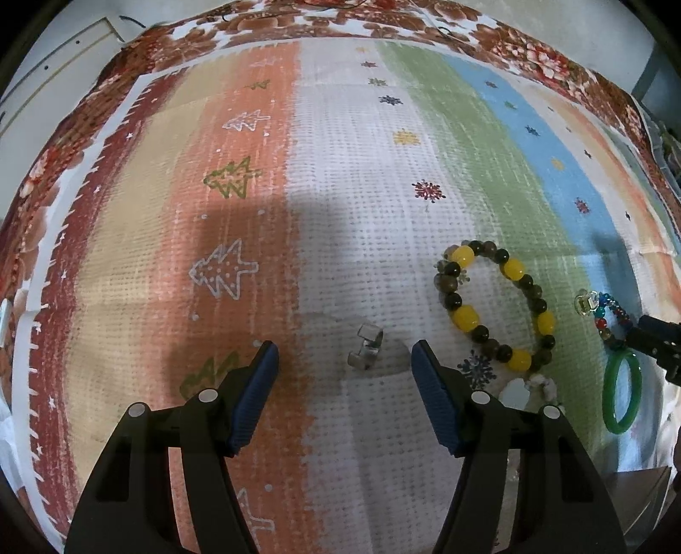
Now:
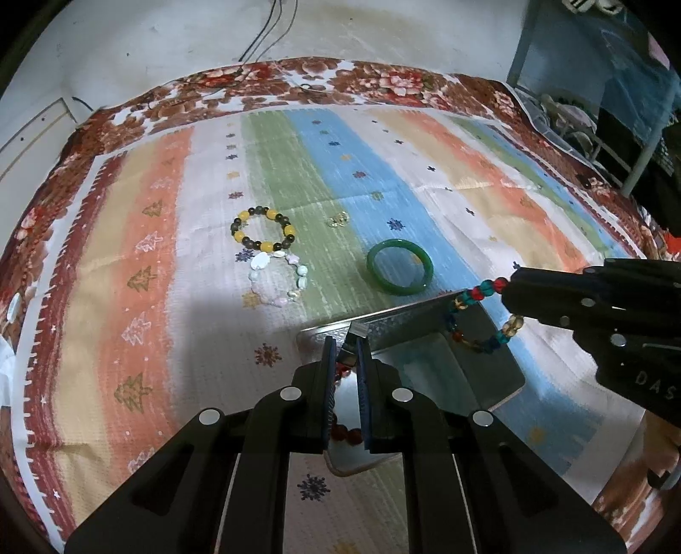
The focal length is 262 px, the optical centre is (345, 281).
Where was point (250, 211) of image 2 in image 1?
[474, 248]
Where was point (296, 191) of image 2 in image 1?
[525, 216]
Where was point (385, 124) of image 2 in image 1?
[562, 118]
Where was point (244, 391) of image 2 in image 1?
out of view
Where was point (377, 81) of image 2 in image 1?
[524, 52]
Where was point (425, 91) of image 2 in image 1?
[570, 81]
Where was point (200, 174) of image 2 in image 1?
[333, 117]
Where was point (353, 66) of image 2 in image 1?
[496, 25]
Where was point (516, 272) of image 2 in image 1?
moved
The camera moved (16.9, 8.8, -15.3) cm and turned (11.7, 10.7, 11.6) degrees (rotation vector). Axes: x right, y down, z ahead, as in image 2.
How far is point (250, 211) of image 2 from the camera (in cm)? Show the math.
In image 1: (474, 248)
Lens distortion: too large to triangulate
Depth ≈ 31.2 cm
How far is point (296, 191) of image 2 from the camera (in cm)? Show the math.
In image 1: (525, 216)
Lens distortion: too large to triangulate
Depth ≈ 35.0 cm
